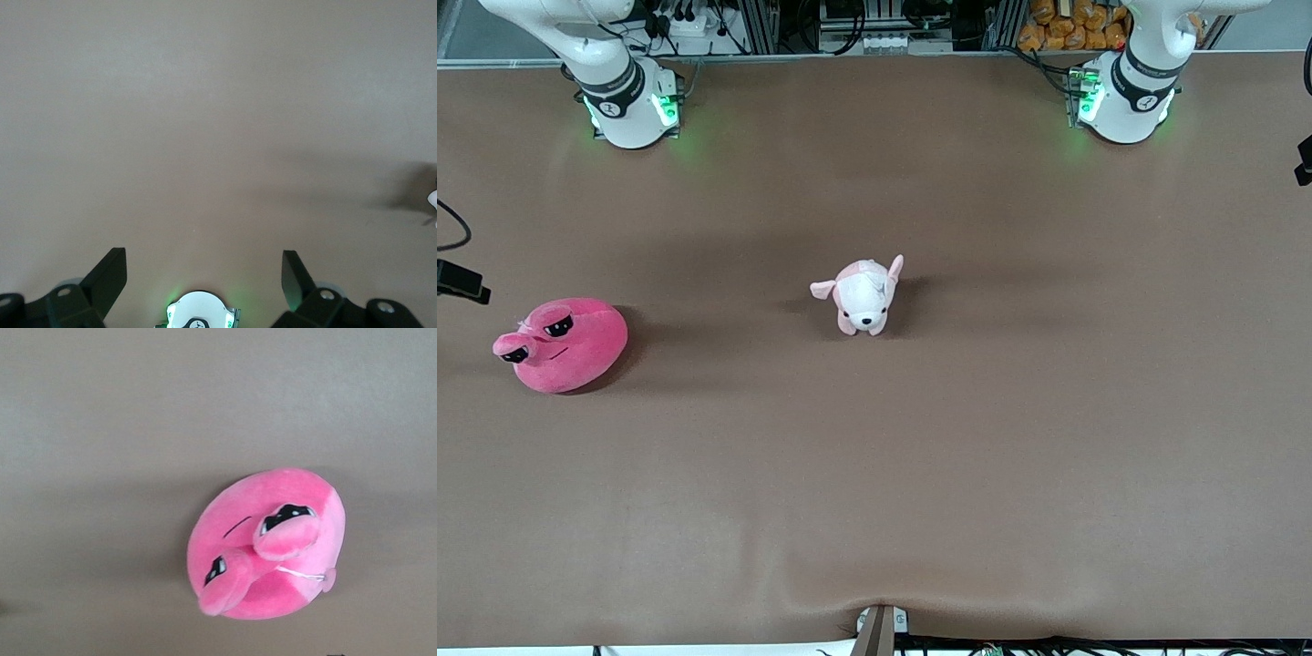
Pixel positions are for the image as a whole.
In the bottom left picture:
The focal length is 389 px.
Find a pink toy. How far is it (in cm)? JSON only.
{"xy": [267, 547], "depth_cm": 31.6}
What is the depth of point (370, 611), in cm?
51.3
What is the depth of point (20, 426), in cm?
49.4
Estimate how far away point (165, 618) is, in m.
0.537
